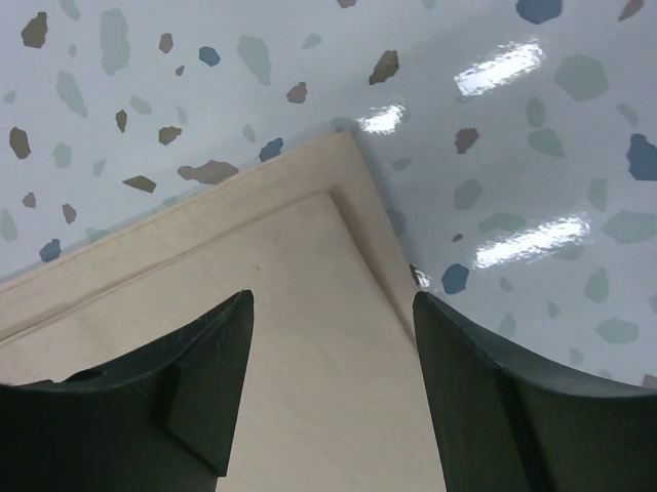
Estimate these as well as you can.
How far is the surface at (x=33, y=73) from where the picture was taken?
Roughly 19.6 centimeters
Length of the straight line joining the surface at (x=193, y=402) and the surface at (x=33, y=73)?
Roughly 20.0 centimeters
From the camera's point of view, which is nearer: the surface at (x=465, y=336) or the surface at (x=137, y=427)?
The surface at (x=137, y=427)
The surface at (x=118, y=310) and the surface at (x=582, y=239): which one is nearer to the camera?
The surface at (x=582, y=239)
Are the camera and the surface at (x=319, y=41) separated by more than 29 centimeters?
No
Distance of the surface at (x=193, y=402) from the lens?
Roughly 8.7 centimeters
